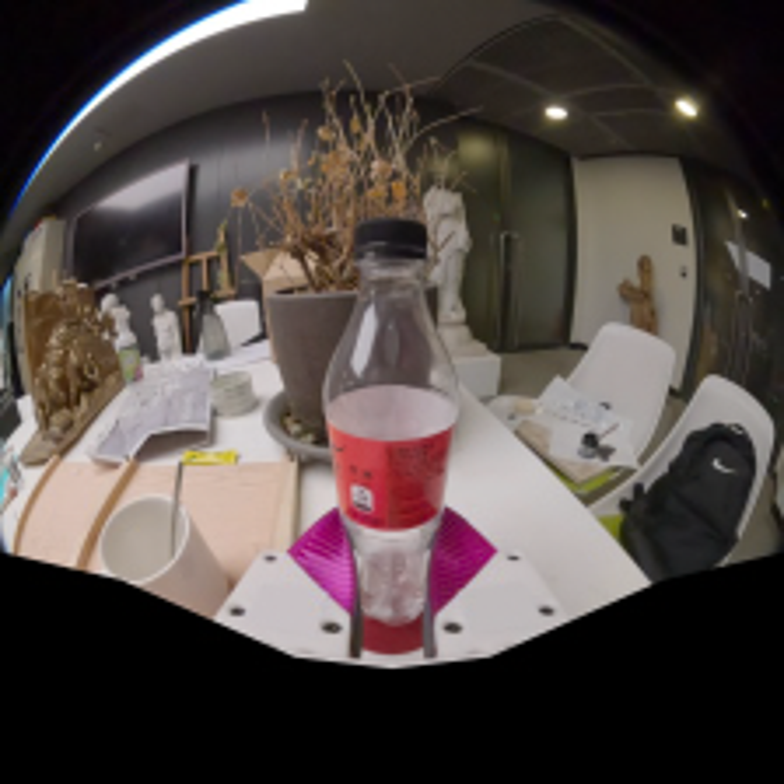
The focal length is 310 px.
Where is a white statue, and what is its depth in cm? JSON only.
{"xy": [166, 323], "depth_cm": 167.8}
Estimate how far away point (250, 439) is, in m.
0.406
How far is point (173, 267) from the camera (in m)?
1.818
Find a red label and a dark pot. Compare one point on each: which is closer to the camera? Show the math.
Red label: at (386, 484), depth ~ 9.8 cm
Dark pot: at (306, 330), depth ~ 30.4 cm
Depths: 9.8 < 30.4
Closer: red label
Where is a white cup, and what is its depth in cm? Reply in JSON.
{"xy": [197, 575], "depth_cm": 13.5}
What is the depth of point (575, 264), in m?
2.903
